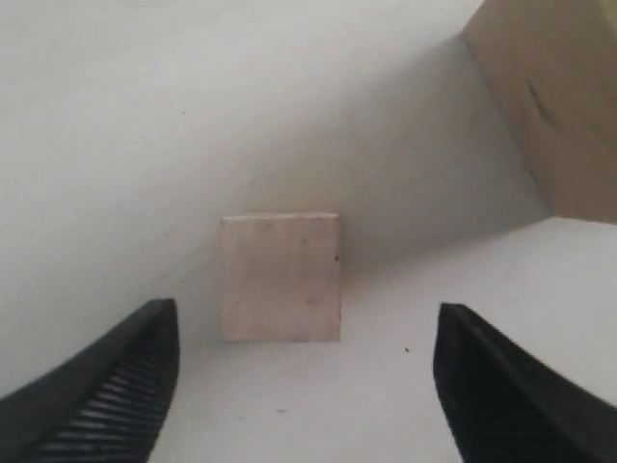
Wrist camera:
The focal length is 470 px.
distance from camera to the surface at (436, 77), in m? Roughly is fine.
Approx. 0.18 metres
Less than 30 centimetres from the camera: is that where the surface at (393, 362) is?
Yes
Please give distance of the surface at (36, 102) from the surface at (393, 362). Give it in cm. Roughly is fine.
Approx. 18 centimetres
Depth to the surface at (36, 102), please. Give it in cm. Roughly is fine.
Approx. 20 centimetres
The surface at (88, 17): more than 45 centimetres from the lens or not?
No
